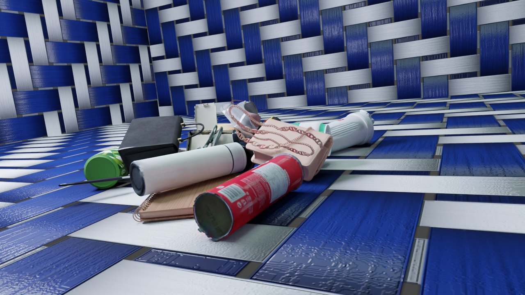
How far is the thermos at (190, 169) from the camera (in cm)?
74.2
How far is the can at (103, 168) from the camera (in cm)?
93.3
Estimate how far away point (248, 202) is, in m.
0.56
